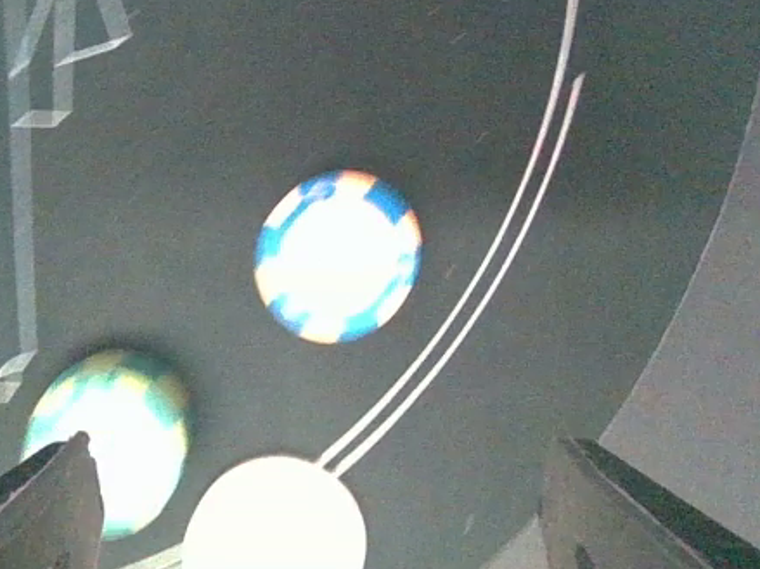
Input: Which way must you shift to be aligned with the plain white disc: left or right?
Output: Pretty sure it's left.
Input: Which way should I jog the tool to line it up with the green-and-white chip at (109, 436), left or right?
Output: Confirmed: left.
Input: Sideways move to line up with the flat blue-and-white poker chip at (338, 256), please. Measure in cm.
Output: 0.5cm to the right to line up with the flat blue-and-white poker chip at (338, 256).
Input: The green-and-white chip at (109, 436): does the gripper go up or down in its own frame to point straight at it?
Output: To aim directly at the green-and-white chip at (109, 436), the end effector must shift, in its own frame, down.
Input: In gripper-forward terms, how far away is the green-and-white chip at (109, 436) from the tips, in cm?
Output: 5.7cm in the pointing direction.
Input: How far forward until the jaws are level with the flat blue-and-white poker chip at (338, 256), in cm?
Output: 8.1cm forward.
